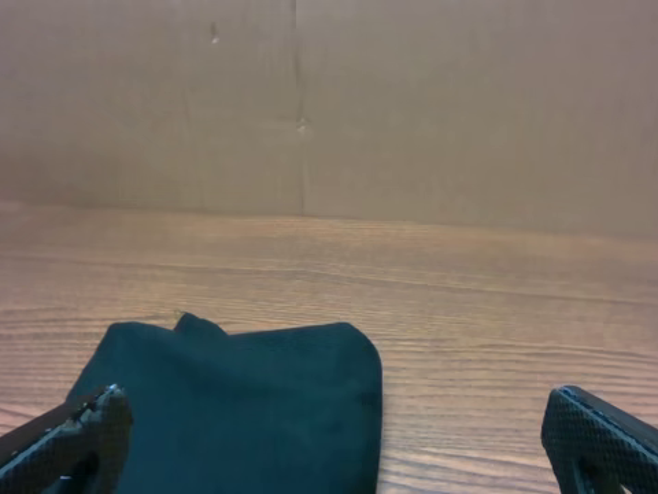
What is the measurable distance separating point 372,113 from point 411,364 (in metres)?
0.33

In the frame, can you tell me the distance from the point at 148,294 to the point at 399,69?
0.38 meters

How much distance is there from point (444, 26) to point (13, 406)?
1.799ft

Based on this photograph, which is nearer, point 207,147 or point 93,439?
point 93,439

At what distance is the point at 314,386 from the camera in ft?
0.88

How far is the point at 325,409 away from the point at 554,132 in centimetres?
46.7

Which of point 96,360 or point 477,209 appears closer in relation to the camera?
point 96,360

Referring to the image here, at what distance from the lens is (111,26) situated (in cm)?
54.4

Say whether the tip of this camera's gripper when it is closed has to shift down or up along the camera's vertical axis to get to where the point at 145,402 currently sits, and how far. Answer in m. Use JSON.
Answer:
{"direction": "down", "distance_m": 0.058}

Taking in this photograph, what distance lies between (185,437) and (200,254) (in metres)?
0.32

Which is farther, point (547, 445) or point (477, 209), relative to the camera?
point (477, 209)

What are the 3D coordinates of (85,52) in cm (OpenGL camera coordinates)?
(-30.9, 24.7, -56.4)

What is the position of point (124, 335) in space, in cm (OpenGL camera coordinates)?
(-14.2, -6.1, -31.0)

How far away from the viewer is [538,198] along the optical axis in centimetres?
58.7

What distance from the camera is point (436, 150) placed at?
573 millimetres

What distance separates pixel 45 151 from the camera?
64.0 cm

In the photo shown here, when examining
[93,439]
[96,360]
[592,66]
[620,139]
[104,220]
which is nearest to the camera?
[93,439]

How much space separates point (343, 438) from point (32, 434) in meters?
0.19

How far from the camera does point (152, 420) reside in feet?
0.84

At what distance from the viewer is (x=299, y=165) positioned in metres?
0.61

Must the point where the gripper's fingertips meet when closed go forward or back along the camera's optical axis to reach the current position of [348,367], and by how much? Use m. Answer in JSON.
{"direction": "forward", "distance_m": 0.189}

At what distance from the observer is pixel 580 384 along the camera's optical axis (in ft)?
1.14

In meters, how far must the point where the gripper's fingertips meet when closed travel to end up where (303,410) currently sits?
0.17

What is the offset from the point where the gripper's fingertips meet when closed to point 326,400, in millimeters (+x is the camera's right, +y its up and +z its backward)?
(-2, -55, -166)

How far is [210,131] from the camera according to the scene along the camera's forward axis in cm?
59.7

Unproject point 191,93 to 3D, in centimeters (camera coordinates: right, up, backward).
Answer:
(-17.8, 19.7, -57.4)

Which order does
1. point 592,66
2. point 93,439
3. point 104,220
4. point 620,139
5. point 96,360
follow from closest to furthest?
point 93,439 < point 96,360 < point 592,66 < point 620,139 < point 104,220
